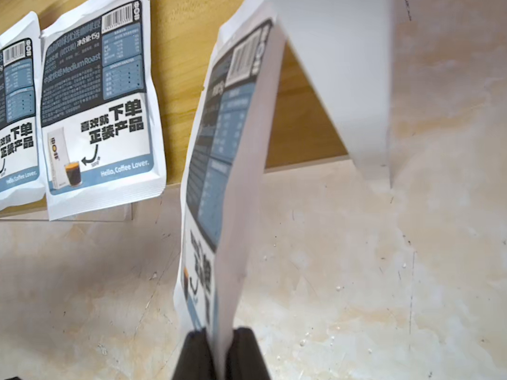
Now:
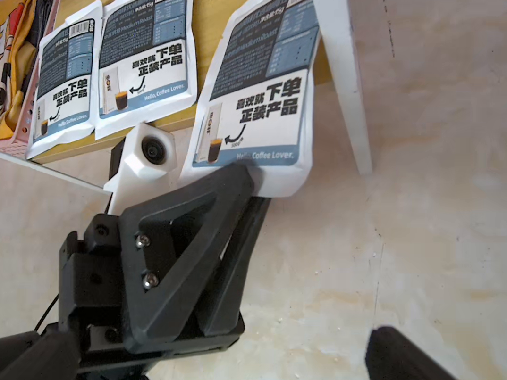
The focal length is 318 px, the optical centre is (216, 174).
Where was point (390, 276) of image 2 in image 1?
[425, 290]
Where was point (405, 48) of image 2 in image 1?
[425, 8]
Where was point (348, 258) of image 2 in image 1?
[373, 270]
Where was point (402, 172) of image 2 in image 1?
[432, 165]
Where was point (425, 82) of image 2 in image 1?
[453, 49]
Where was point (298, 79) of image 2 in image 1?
moved
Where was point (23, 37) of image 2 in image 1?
out of view
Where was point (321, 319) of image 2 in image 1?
[349, 341]
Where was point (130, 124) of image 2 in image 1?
moved
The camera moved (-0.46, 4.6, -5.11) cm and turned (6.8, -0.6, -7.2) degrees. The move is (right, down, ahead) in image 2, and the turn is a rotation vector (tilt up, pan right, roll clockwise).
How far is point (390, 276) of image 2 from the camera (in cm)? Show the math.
In image 1: (425, 290)
Lens distortion: small, but non-square pixels can throw off triangulation
Depth ≈ 27.9 cm
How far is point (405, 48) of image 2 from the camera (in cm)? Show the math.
In image 1: (425, 8)
Lens distortion: small, but non-square pixels can throw off triangulation
Depth ≈ 32.7 cm
